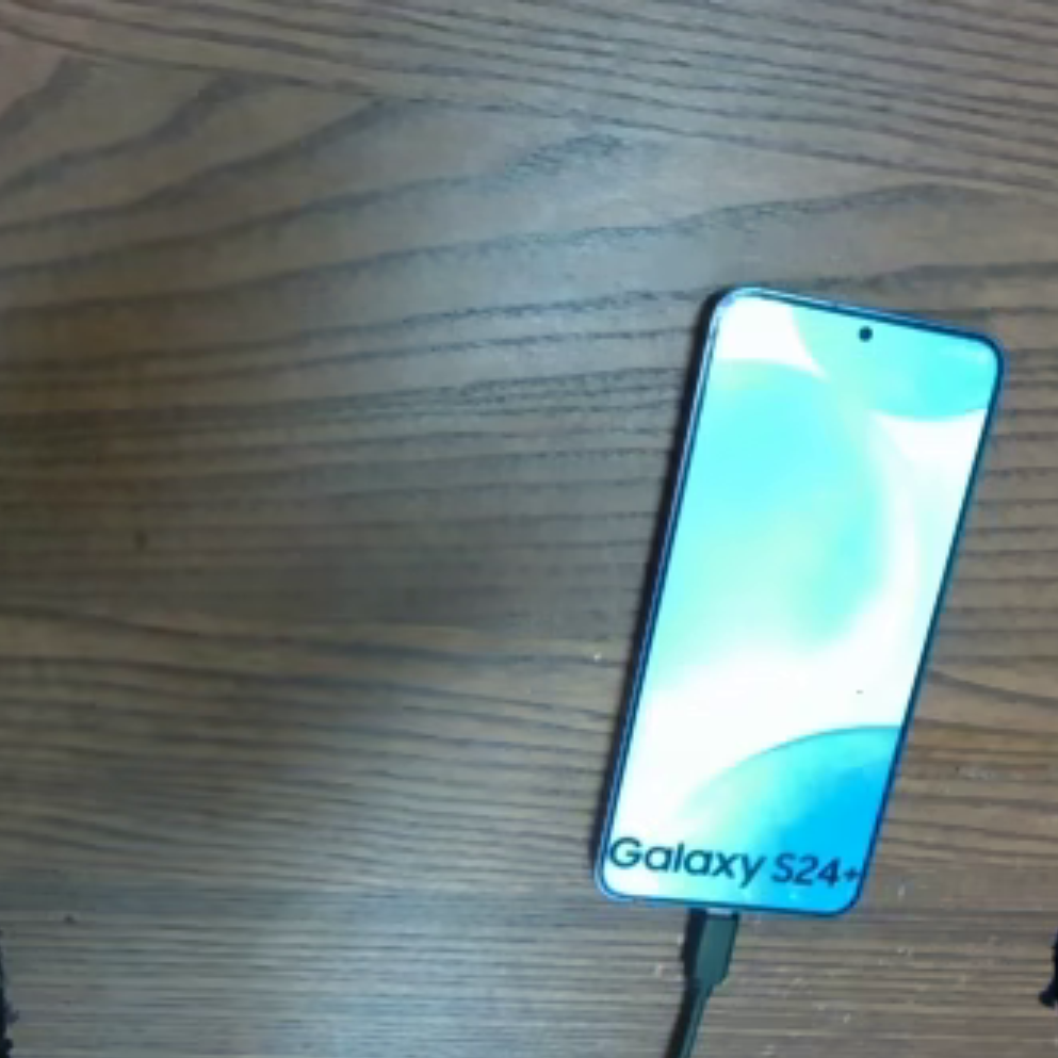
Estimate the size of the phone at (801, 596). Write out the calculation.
True size ≈ 15.6 cm
Endpoints: (735, 909), (861, 312)
Apparent size = √((861 − 735)² + (909 − 312)²) = 610 px
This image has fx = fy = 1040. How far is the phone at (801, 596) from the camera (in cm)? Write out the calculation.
Distance from the camera = focal length × true size / apparent size = 1040 × 15.6 / 610 = 26.6 cm
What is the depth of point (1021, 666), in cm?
28.1
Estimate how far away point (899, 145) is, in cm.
24.3
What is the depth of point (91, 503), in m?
0.239
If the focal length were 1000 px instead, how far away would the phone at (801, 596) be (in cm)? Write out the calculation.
Distance from the camera = focal length × true size / apparent size = 1000 × 15.6 / 610 = 25.6 cm
